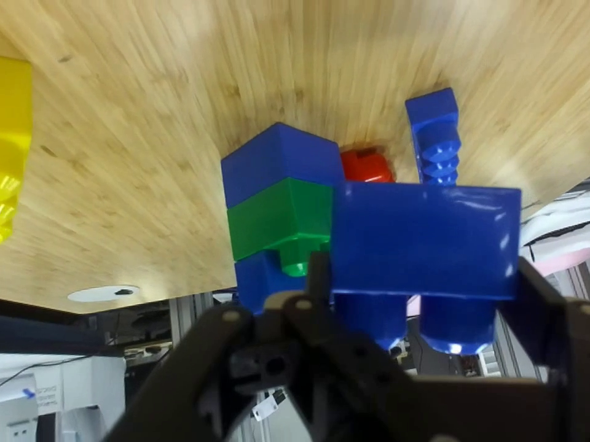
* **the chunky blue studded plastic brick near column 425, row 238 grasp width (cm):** 3.5
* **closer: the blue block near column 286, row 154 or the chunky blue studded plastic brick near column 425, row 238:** chunky blue studded plastic brick
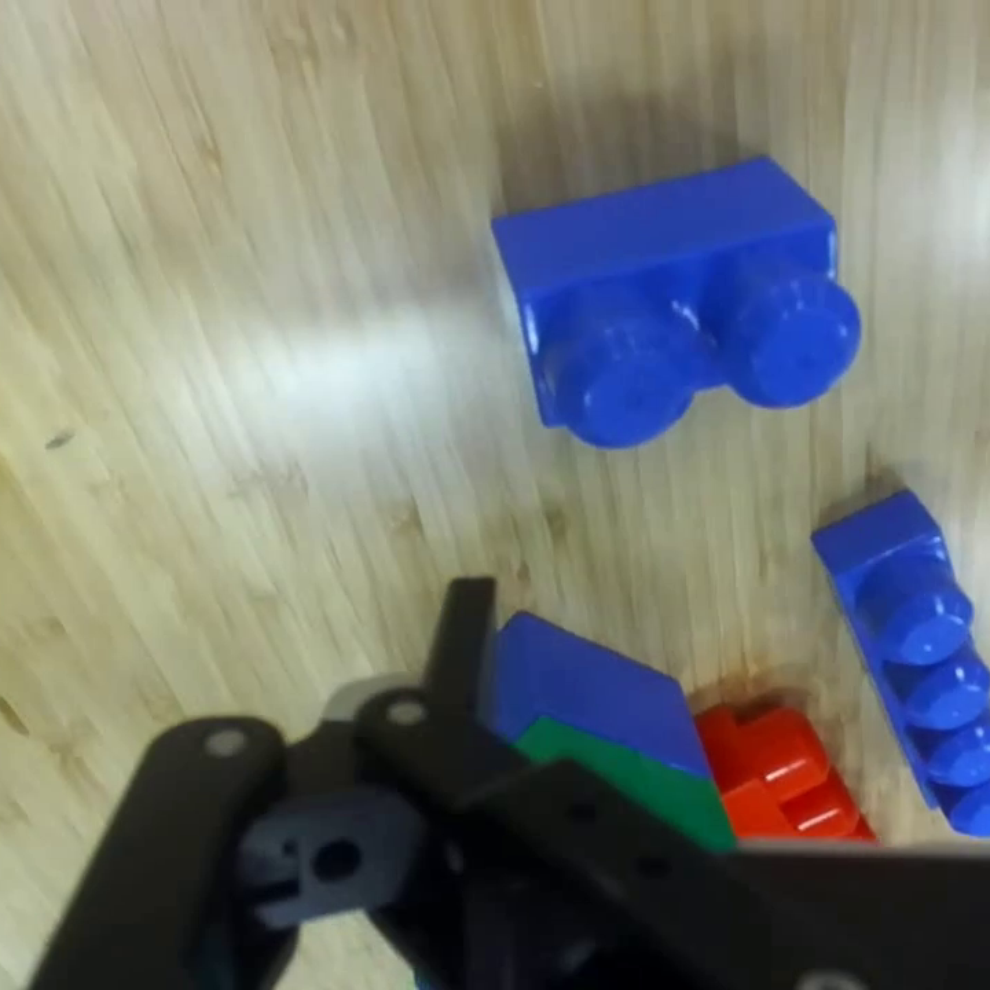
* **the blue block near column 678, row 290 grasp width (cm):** 5.8
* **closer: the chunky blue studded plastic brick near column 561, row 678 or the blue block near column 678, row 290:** blue block
